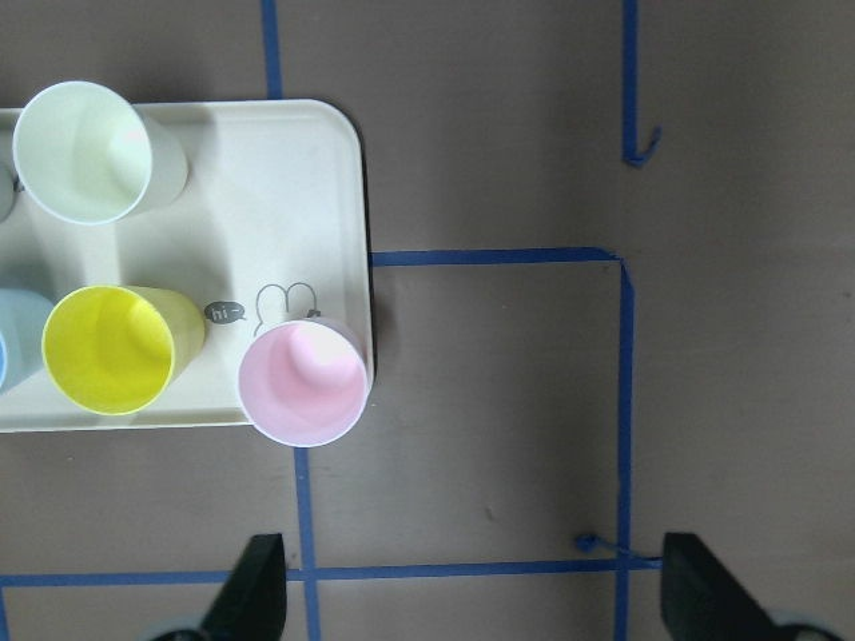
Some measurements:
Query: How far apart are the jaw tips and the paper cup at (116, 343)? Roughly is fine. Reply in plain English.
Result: 34 cm from the fingertips.
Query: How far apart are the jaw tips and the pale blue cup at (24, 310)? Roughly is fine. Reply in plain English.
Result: 36 cm from the fingertips.
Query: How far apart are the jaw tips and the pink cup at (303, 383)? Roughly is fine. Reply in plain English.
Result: 30 cm from the fingertips.
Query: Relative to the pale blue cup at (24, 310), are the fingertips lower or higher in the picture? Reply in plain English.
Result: The fingertips are lower in the picture.
